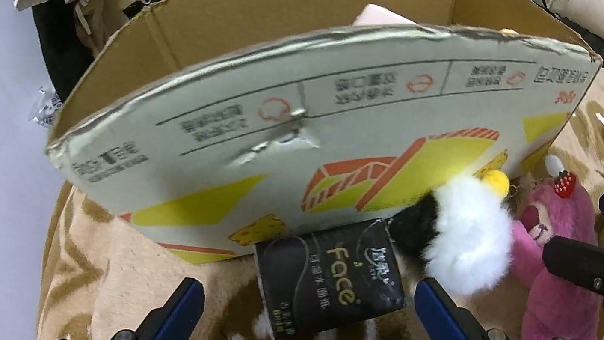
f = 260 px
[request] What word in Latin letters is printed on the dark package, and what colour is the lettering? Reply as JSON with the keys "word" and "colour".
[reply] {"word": "Face", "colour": "gold"}
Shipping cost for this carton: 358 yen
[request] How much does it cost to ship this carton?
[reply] Shipping this carton costs 358 yen.
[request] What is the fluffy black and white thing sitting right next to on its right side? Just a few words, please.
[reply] A pink plush toy
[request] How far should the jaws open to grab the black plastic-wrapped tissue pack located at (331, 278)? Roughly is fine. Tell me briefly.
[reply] It's about 4 cm across.
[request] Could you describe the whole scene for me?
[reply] An open cardboard box with printed text and red and yellow graphics sits on a tan patterned blanket. In front of it are a dark package, a fluffy black and white item and a pink plush toy with a strawberry decoration. Dark gripper parts show along the lower and right edges of the view.
